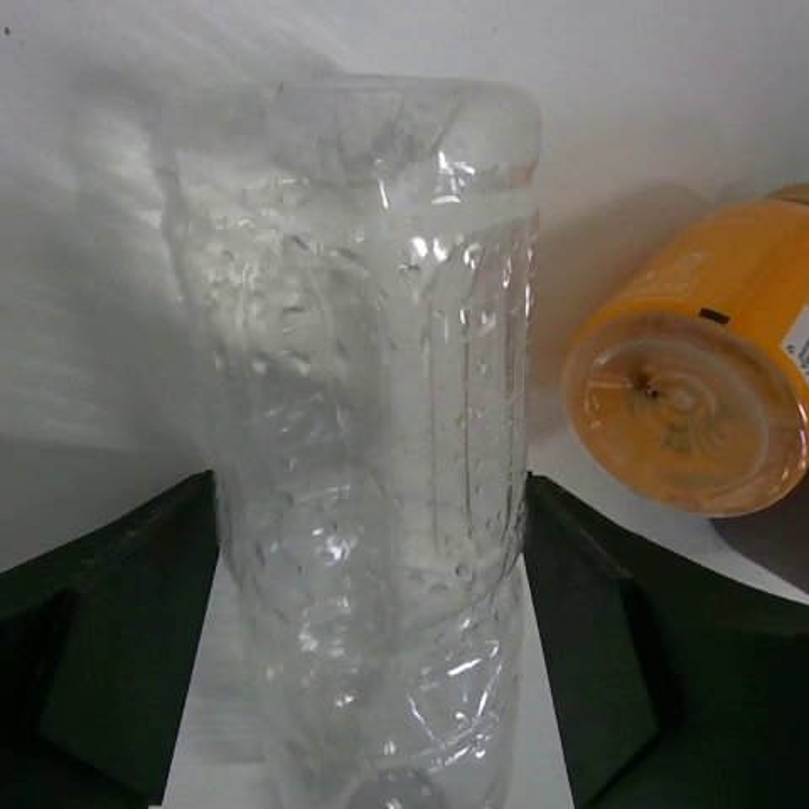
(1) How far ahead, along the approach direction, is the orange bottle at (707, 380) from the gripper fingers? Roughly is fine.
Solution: about 2 cm
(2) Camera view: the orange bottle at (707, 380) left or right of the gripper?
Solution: right
